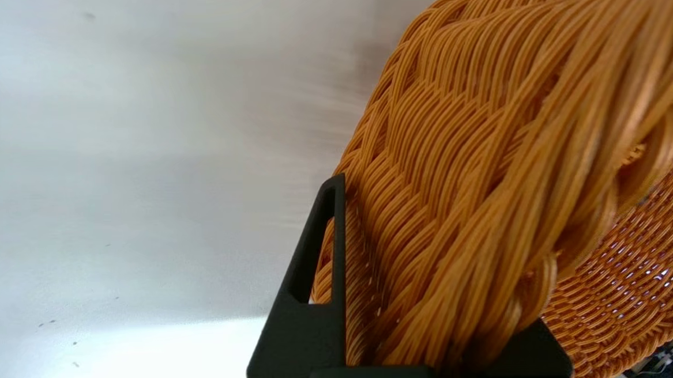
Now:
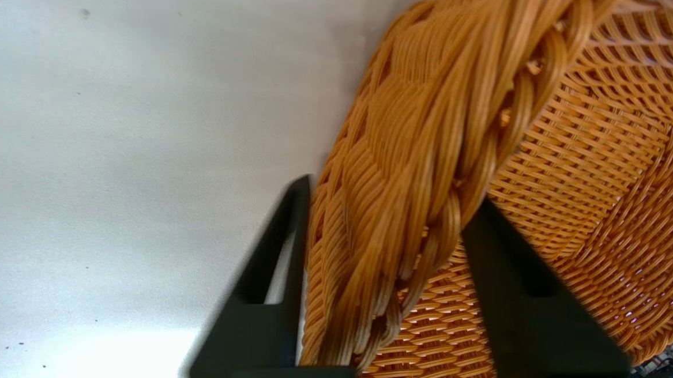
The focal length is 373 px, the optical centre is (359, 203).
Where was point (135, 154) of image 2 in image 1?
[132, 151]
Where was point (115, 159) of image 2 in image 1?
[115, 157]
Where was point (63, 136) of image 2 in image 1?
[69, 138]
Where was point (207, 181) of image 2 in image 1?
[198, 173]
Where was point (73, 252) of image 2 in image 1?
[85, 244]
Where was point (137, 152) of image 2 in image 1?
[134, 150]
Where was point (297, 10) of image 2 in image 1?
[261, 15]
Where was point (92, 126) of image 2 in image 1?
[93, 128]
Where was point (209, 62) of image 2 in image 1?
[189, 65]
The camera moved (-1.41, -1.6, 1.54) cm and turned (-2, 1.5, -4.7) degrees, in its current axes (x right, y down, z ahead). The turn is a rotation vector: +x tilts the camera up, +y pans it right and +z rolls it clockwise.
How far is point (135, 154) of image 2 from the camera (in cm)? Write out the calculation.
Match in image 1: (132, 151)
Lens distortion: small
With the camera's turn undone = (132, 151) rotated by (2, -1.5, 4.7) degrees = (123, 117)
Shift in y = 117 - 154 = -37 px
Pixels from centre = 117 - 203 = -86 px
Depth = (focal length × move down - pixels from centre × move ahead) / shift = (373 × (-1.6) - (-86) × 1.54) / (-37) = (-596.8 - (-132.44)) / (-37) = -464.36 / (-37) = 12.6 cm
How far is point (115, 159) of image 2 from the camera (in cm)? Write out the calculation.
Match in image 1: (115, 157)
Lens distortion: small
With the camera's turn undone = (115, 157) rotated by (2, -1.5, 4.7) degrees = (105, 122)
Shift in y = 122 - 159 = -37 px
Pixels from centre = 122 - 203 = -81 px
Depth = (focal length × move down - pixels from centre × move ahead) / shift = (373 × (-1.6) - (-81) × 1.54) / (-37) = (-596.8 - (-124.74)) / (-37) = -472.06 / (-37) = 12.8 cm
